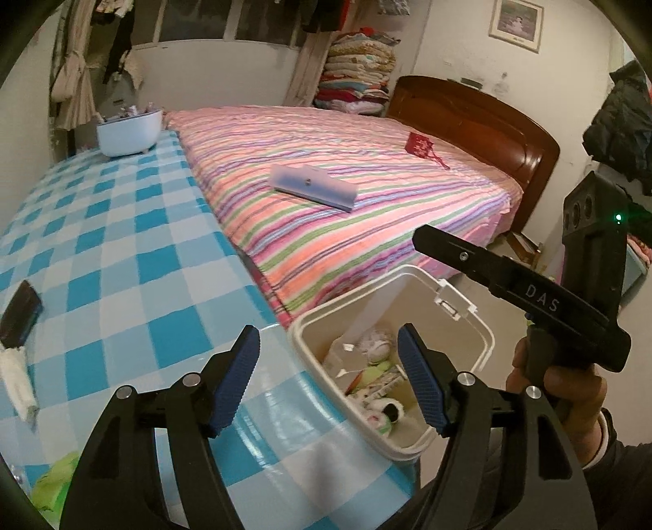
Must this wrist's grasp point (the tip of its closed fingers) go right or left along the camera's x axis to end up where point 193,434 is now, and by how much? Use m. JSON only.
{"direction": "left", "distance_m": 0.038}

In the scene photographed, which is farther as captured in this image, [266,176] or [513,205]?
[513,205]

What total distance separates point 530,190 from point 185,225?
2185mm

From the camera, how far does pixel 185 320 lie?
21.4 cm

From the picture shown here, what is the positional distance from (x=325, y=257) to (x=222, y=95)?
2689 millimetres

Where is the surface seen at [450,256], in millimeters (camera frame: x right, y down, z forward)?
(75, -7, 141)

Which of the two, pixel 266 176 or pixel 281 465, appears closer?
pixel 281 465

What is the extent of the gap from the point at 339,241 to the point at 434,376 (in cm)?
29.4

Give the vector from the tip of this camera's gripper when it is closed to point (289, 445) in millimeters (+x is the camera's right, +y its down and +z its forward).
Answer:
(-28, 99, 23)

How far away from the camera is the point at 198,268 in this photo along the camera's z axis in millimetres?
267

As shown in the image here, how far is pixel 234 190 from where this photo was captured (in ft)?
1.432

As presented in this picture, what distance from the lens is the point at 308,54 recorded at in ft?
6.721

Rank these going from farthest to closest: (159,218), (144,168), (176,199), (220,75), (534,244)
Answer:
(220,75)
(534,244)
(144,168)
(176,199)
(159,218)

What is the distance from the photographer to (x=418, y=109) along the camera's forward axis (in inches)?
76.73

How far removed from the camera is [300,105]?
240.7cm

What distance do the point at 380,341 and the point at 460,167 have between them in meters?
1.144

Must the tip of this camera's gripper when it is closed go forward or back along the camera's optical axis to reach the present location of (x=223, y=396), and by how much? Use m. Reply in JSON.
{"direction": "back", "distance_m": 0.056}

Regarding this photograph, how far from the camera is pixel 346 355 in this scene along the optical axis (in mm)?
312

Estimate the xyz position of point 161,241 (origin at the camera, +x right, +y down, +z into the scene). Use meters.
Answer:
(-0.225, -0.035, 0.285)

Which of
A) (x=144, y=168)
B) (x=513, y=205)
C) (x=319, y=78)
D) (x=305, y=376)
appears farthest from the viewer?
(x=319, y=78)

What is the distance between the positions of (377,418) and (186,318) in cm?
24.4

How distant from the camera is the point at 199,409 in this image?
0.065m

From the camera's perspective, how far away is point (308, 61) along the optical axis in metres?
2.107

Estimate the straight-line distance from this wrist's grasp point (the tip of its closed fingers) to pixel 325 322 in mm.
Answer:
133

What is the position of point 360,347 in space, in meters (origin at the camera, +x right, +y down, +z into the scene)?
(0.052, 0.124, 0.379)

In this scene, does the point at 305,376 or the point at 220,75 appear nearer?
the point at 305,376

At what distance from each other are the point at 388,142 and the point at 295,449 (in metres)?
1.194
